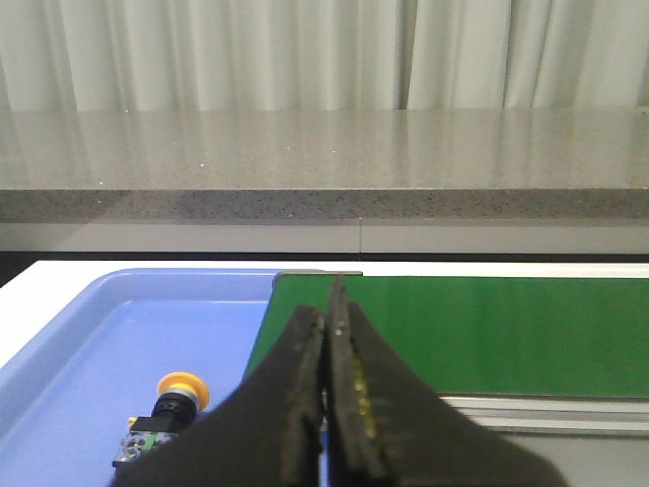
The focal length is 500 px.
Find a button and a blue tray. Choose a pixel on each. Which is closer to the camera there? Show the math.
Button: pixel (167, 406), depth ≈ 34.6 cm
Blue tray: pixel (91, 335), depth ≈ 48.0 cm
Depths: 34.6 < 48.0
Answer: button
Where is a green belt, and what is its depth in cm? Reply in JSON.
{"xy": [487, 325], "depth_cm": 36.2}
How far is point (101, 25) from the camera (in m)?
1.06
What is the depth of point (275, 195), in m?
0.60
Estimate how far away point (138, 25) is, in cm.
105.9
